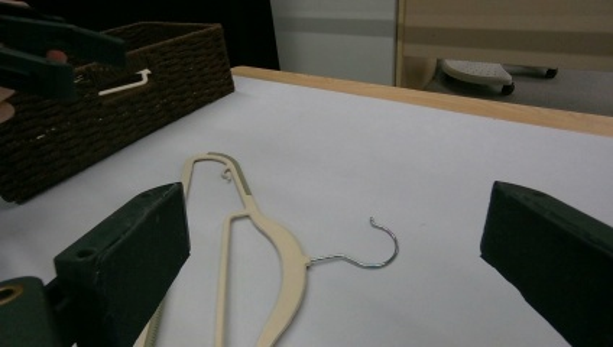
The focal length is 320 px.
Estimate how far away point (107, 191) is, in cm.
38.6
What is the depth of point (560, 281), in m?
0.069
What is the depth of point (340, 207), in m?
0.313
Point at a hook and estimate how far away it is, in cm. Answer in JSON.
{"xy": [337, 256], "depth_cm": 26.5}
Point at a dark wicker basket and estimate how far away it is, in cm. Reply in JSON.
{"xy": [59, 135], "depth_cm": 39.6}
